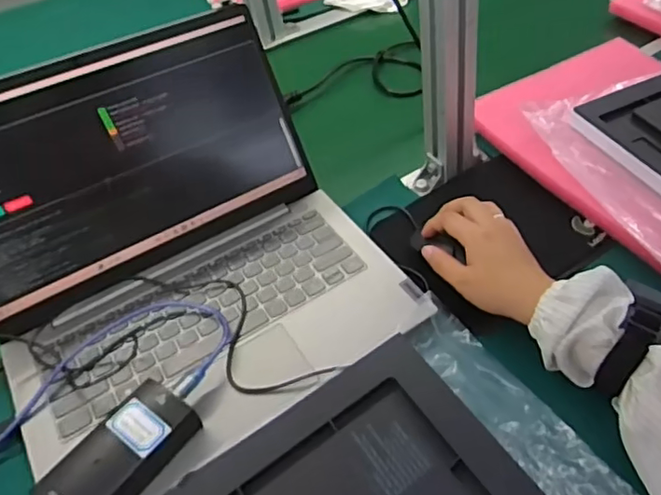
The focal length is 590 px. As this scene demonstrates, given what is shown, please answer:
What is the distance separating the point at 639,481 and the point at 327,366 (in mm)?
254

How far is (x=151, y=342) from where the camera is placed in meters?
0.56

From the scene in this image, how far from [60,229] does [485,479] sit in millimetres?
424

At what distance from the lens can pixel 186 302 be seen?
58.0 cm

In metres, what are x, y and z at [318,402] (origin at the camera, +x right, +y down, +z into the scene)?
(-0.006, 0.119, 0.471)

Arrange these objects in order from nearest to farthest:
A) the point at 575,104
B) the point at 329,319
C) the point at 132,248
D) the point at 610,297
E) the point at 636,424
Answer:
the point at 636,424 < the point at 610,297 < the point at 329,319 < the point at 132,248 < the point at 575,104

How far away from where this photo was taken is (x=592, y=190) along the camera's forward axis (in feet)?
1.90

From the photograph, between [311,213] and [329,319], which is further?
[311,213]

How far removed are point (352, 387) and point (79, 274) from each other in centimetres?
28.8

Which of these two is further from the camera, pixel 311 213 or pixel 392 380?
pixel 311 213

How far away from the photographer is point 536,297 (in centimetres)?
47.4

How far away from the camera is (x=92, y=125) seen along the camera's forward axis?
22.15 inches

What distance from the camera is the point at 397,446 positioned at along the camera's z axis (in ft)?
1.43

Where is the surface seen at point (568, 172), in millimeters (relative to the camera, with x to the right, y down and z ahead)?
(255, -80, 597)

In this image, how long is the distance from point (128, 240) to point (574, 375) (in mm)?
426

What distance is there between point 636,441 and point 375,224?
32.6 centimetres

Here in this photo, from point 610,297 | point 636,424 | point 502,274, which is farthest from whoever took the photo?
point 502,274

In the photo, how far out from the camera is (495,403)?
467mm

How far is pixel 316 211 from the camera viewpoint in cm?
64.5

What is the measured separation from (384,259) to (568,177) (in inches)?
8.57

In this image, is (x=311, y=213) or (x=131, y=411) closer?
(x=131, y=411)

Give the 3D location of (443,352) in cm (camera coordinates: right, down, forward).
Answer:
(10.0, 9.2, 51.2)

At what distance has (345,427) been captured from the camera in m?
0.46
